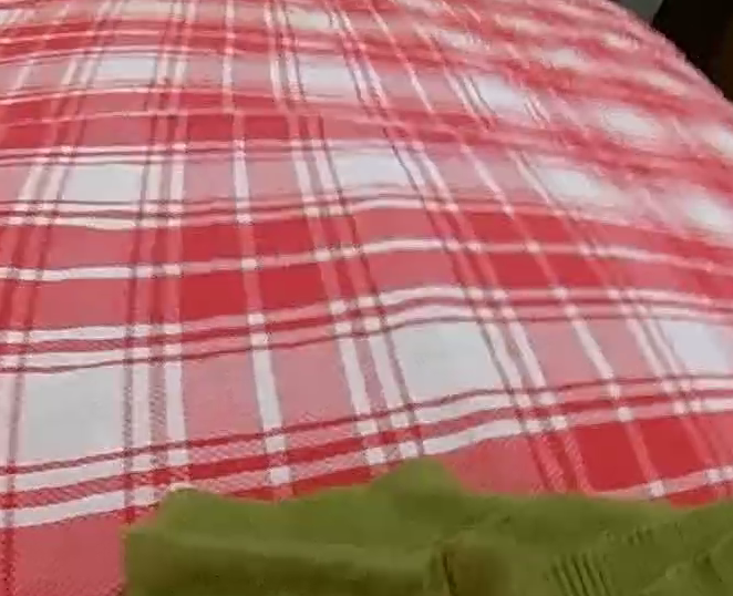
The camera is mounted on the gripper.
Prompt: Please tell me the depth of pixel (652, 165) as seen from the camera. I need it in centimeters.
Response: Roughly 59.0 cm

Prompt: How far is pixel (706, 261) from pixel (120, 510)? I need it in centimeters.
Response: Roughly 42.9 cm

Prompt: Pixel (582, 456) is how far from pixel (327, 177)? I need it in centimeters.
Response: Roughly 22.9 cm

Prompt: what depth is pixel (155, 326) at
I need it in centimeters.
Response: Roughly 29.1 cm

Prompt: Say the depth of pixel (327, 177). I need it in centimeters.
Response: Roughly 41.3 cm

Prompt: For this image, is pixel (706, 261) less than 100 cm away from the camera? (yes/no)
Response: Yes

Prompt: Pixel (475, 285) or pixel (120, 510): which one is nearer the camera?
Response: Pixel (120, 510)

